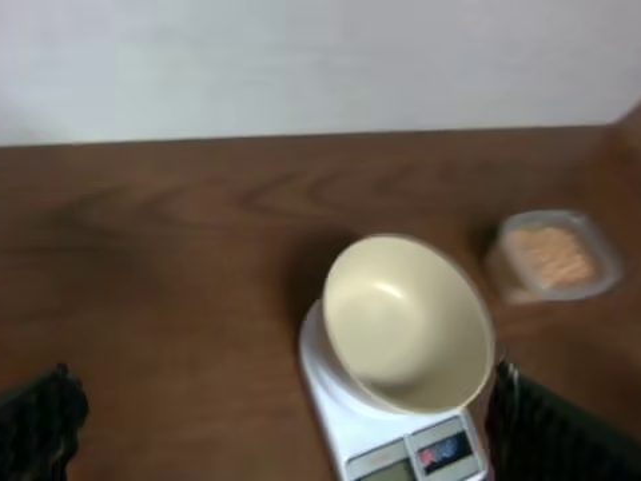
Input: Gripper needs to face the scale located at [390, 446]. What's the shift across and up/down?
A: left by 9.5 cm / down by 28.1 cm
B: left by 9.5 cm / up by 28.1 cm
C: right by 9.5 cm / up by 28.1 cm
D: right by 9.5 cm / down by 28.1 cm
Output: D
Input: If I want the jaws centered on the display located at [450, 449] vertically in the wrist view, how far up or down do I go?
A: down by 30.1 cm
B: up by 30.1 cm
Output: A
Input: What distance separates the scale located at [390, 446] from the camera?
A: 20.4 cm
B: 81.2 cm
C: 10.2 cm
D: 40.7 cm
Output: D
Input: Exercise: find the lateral displacement from the fingertips to the display located at [450, 449].
A: right by 15.9 cm
B: left by 15.9 cm
Output: A
